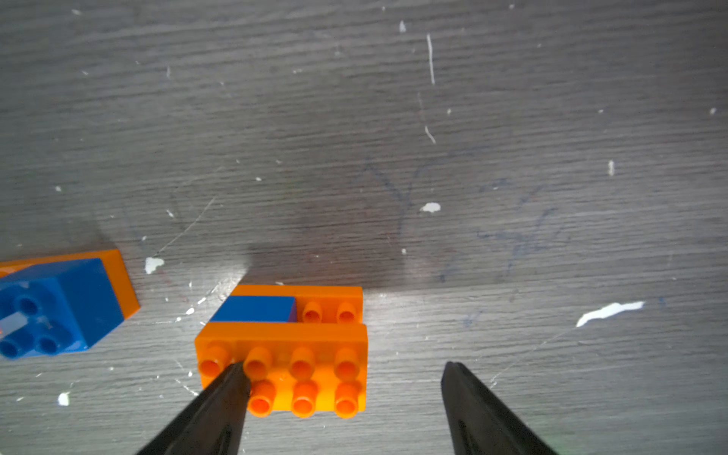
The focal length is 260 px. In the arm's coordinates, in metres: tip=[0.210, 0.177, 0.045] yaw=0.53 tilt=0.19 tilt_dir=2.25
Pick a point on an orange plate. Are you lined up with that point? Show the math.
Orange plate: pixel (226, 342)
Spot straight below the gripper: (355, 374)
Gap right in the picture ≈ -0.044 m
Gap up in the picture ≈ 0.016 m
Picture right, in the arm's axes = (cos(yaw), sin(yaw)) = (cos(0.53), sin(0.53)) = (0.863, 0.506)
Picture up, in the arm's axes = (-sin(yaw), cos(yaw)) = (-0.506, 0.863)
Move = gap right × picture right + gap up × picture up = -0.044 × (0.863, 0.506) + 0.016 × (-0.506, 0.863) = (-0.046, -0.008) m
Target = tip + move = (0.210, 0.177) + (-0.046, -0.008) = (0.164, 0.169) m
Length of the move = √((-0.046)² + (-0.008)²) = 0.047 m
Lined up (within 0.02 m)? 0.047 ≥ 0.02, so no
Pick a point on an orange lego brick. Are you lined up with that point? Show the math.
Orange lego brick: pixel (324, 304)
Spot straight below the gripper: (355, 374)
Gap right in the picture ≈ -0.014 m
Gap up in the picture ≈ 0.015 m
Picture right, in the arm's axes = (cos(yaw), sin(yaw)) = (cos(0.53), sin(0.53)) = (0.863, 0.506)
Picture up, in the arm's axes = (-sin(yaw), cos(yaw)) = (-0.506, 0.863)
Move = gap right × picture right + gap up × picture up = -0.014 × (0.863, 0.506) + 0.015 × (-0.506, 0.863) = (-0.020, 0.006) m
Target = tip + move = (0.210, 0.177) + (-0.020, 0.006) = (0.190, 0.183) m
Length of the move = √((-0.020)² + 0.006²) = 0.021 m
Lined up (within 0.02 m)? 0.021 ≥ 0.02, so no
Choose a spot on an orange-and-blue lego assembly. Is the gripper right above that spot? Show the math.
Orange-and-blue lego assembly: pixel (302, 354)
Spot straight below the gripper: (355, 374)
Gap right in the picture ≈ -0.017 m
Gap up in the picture ≈ 0.014 m
Picture right, in the arm's axes = (cos(yaw), sin(yaw)) = (cos(0.53), sin(0.53)) = (0.863, 0.506)
Picture up, in the arm's axes = (-sin(yaw), cos(yaw)) = (-0.506, 0.863)
Move = gap right × picture right + gap up × picture up = -0.017 × (0.863, 0.506) + 0.014 × (-0.506, 0.863) = (-0.022, 0.003) m
Target = tip + move = (0.210, 0.177) + (-0.022, 0.003) = (0.188, 0.180) m
Length of the move = √((-0.022)² + 0.003²) = 0.022 m
Lined up (within 0.02 m)? 0.022 ≥ 0.02, so no
